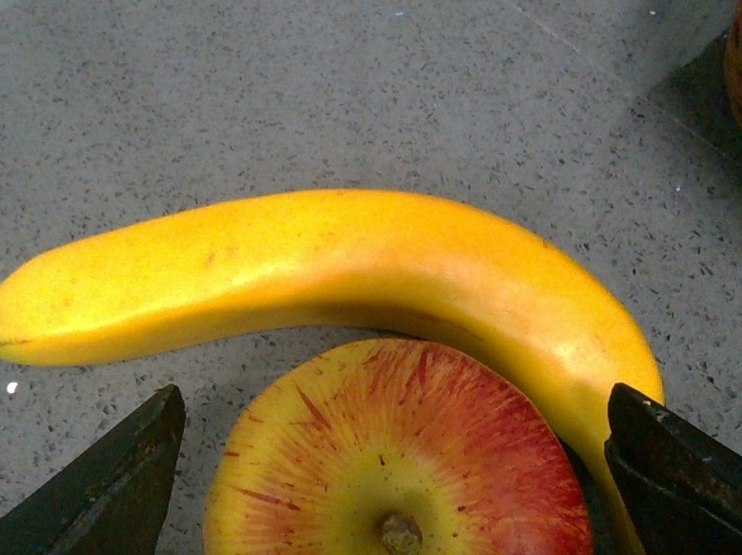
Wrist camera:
What is the forward (approach-axis) distance from the jaw tips to the banana?
Answer:
3.6 centimeters
In which direction and by how much should the end effector translate sideways to align with the banana?
Answer:
Right: 1.2 centimeters
Quick one: fingertip distance to the largest apple?
Answer:
2.2 centimeters
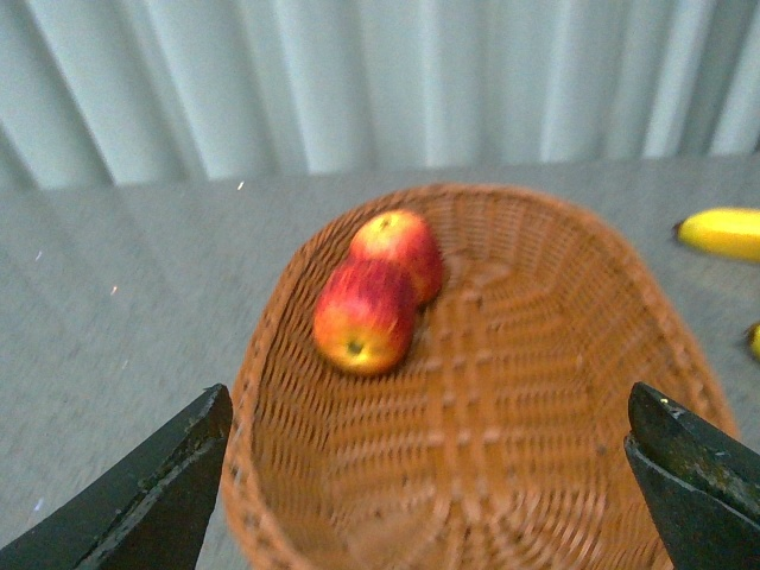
What is the forward (approach-axis) distance from the jaw tips to the banana at <727, 232>?
Answer:
27.5 centimeters
In which direction and by how much should the end effector translate sideways to align with the big yellow-red apple at <365, 309>?
Answer:
Left: 1.7 centimeters
Quick one: fingertip distance to the basket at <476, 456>?
Answer:
17.9 centimeters
